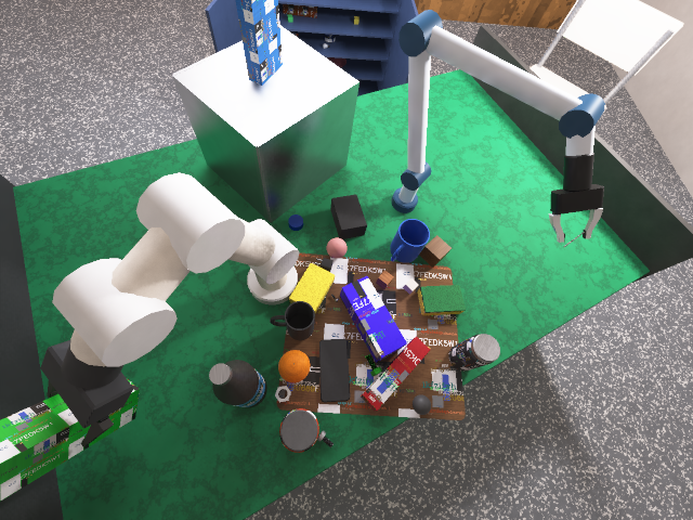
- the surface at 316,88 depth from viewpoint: 31 inches
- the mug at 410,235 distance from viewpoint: 38 inches
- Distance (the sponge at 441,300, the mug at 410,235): 8 inches
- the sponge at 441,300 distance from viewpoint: 34 inches
